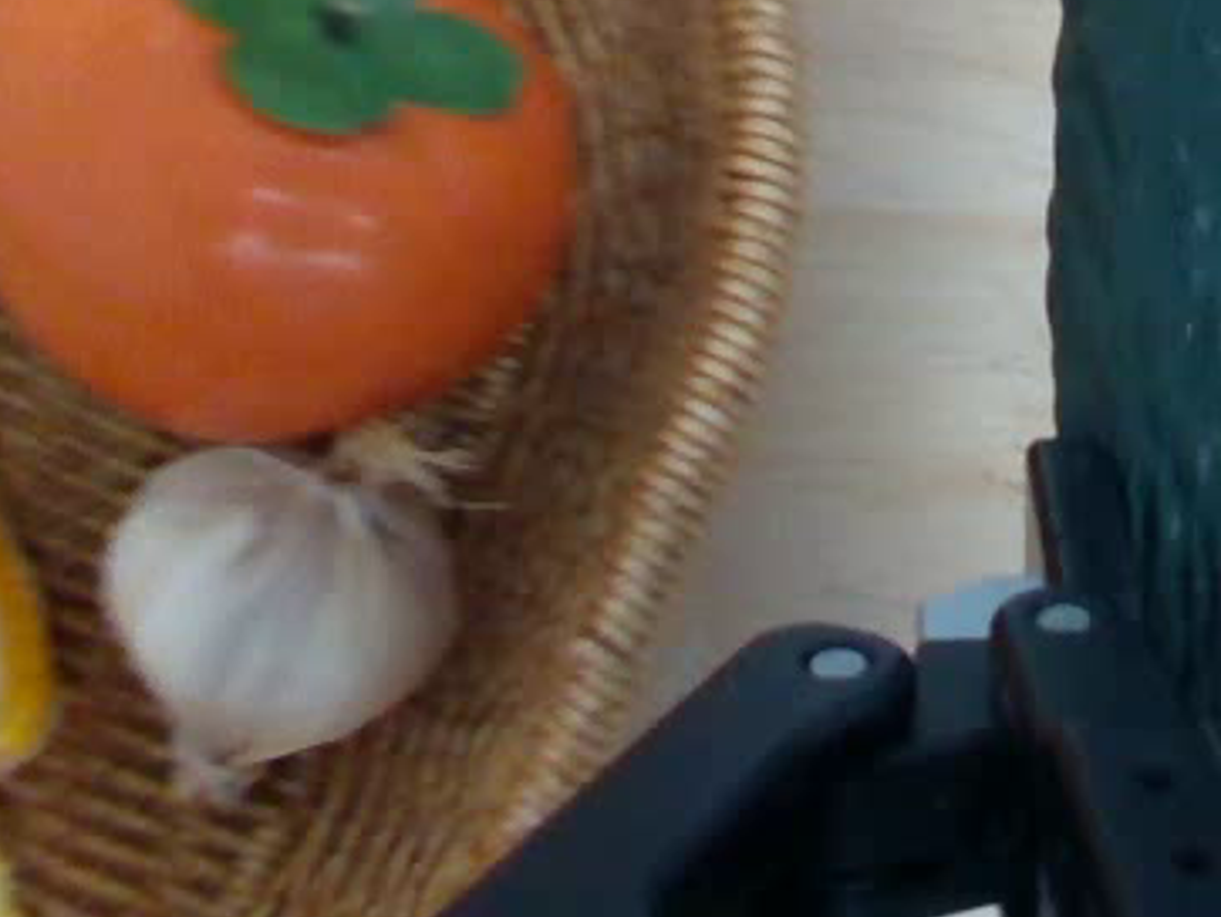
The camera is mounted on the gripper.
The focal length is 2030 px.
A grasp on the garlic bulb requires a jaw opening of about 4.5 centimeters.
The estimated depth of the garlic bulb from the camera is 28.4 centimeters.
